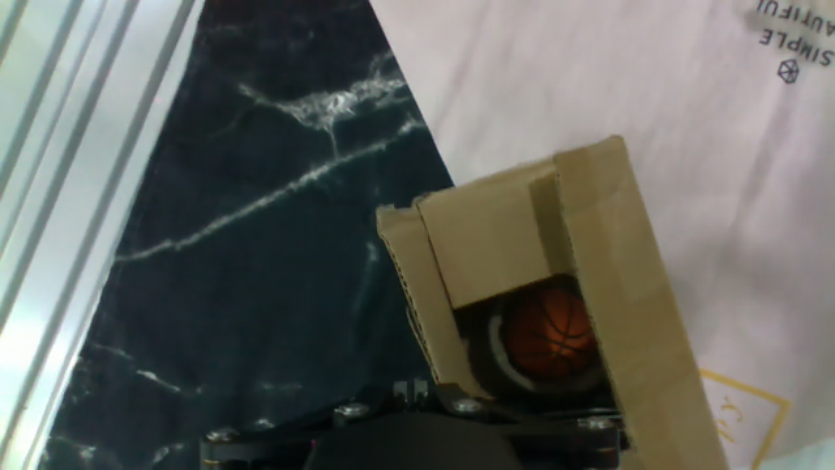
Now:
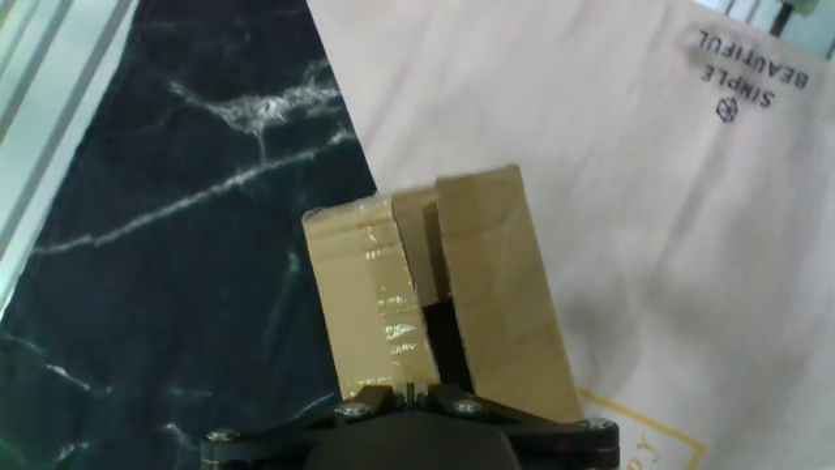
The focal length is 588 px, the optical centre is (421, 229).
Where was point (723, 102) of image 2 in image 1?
[784, 64]
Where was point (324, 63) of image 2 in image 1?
[388, 55]
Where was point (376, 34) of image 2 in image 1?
[437, 22]
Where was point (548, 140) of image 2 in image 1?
[615, 113]
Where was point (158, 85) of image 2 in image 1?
[227, 88]
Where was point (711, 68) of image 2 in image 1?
[770, 31]
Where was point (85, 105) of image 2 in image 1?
[155, 113]
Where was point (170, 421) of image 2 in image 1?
[262, 416]
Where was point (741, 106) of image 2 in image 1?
[802, 66]
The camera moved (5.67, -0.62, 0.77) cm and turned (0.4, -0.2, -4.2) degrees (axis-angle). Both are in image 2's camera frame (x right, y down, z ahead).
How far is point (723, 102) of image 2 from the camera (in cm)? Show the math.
Same point in image 1: (784, 64)
Lens distortion: small
Without the rotation = (784, 64) rotated by (-0.4, 0.2, 4.2) degrees = (797, 95)
Shift in x = 797 - 723 = 74 px
Pixels from centre = 797 - 421 = 376 px
Depth = (focal length × move right - pixels from centre × move ahead) / shift = (588 × 5.67 - 376 × 0.77) / 74 = (3333.96 - 289.52) / 74 = 3044.44 / 74 = 41.1 cm
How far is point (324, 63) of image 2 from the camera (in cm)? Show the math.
Same point in image 1: (388, 55)
Lens distortion: small
Without the rotation = (388, 55) rotated by (-0.4, 0.2, 4.2) degrees = (403, 58)
Shift in x = 403 - 324 = 79 px
Pixels from centre = 403 - 421 = -18 px
Depth = (focal length × move right - pixels from centre × move ahead) / shift = (588 × 5.67 - (-18) × 0.77) / 79 = (3333.96 - (-13.86)) / 79 = 3347.82 / 79 = 42.4 cm
